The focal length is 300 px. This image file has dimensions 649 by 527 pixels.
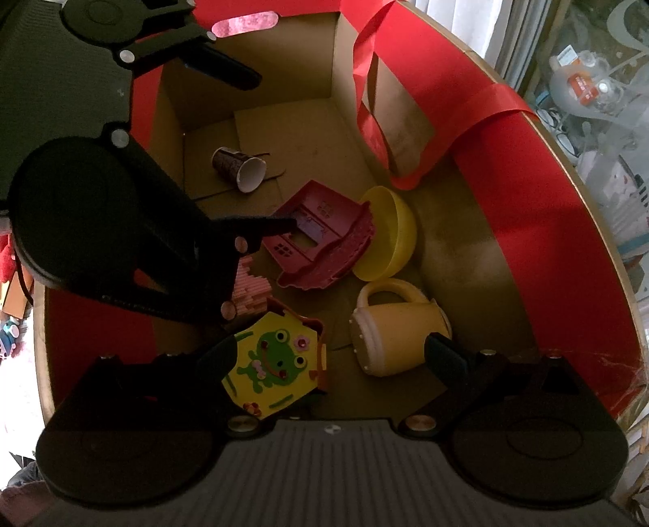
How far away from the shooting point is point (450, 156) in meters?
0.203

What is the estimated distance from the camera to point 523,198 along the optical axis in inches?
5.80

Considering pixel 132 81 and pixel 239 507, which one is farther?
pixel 132 81

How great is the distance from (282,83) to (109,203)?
1.387ft

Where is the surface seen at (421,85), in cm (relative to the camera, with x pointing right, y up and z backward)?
(7.1, 14.7, -20.8)

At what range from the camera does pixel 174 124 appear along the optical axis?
36.3 cm

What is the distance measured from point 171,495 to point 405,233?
275 millimetres

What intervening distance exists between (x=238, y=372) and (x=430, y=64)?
302mm

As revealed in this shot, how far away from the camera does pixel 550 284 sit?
13.7 centimetres

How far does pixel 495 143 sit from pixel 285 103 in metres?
0.380

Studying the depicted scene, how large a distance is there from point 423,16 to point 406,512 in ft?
0.934

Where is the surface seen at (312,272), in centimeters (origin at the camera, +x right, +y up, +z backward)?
(-2.4, -0.6, -33.1)

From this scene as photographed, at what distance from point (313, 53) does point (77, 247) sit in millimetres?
432

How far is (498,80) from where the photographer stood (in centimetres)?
14.2

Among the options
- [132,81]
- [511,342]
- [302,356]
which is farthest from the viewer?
[302,356]

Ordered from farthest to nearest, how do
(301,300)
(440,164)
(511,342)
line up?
(301,300)
(440,164)
(511,342)

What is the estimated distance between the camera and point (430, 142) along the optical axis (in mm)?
216

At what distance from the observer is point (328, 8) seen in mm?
290

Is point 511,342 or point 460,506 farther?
point 511,342

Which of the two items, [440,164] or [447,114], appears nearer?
[447,114]

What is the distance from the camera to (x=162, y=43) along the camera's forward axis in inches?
3.46

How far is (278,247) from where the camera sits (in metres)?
0.334

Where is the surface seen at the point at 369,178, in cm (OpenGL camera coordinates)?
(4.6, 11.5, -38.8)
